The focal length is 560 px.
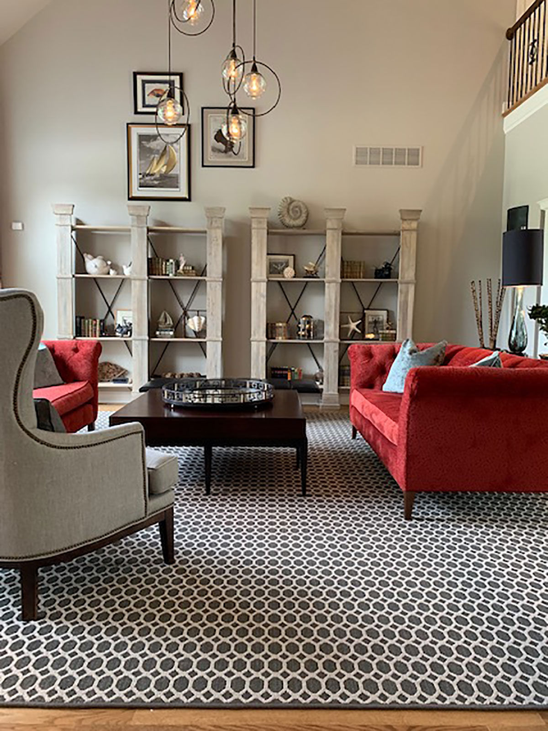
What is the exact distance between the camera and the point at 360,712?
1.53m

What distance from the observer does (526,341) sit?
443 cm

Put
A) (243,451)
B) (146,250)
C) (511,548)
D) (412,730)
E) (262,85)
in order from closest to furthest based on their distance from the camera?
(412,730) < (511,548) < (262,85) < (243,451) < (146,250)

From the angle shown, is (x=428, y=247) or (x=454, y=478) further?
(x=428, y=247)

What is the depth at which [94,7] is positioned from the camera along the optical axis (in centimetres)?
612

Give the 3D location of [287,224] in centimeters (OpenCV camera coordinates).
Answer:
(15, -157, 616)

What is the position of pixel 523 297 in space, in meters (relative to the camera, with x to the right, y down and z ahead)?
(2.54, -0.69, 5.65)

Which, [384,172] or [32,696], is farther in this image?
[384,172]

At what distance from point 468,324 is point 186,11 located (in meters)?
4.57

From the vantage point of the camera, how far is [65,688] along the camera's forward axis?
160cm

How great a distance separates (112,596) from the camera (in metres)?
2.09

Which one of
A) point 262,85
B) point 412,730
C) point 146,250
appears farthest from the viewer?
point 146,250

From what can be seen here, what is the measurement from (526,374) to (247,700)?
6.59 ft

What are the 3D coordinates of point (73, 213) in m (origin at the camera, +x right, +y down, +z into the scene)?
(-2.26, -1.72, 6.28)

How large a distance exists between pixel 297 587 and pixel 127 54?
6.13 metres

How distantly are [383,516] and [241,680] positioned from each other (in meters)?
1.51

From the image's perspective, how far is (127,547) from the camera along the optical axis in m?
2.55

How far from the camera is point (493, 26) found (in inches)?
242

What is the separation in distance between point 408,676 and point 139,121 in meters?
6.19

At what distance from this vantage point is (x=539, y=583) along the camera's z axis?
2.26 m

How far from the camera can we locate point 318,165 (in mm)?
6297

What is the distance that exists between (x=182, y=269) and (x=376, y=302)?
7.37ft

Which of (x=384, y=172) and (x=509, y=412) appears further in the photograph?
(x=384, y=172)
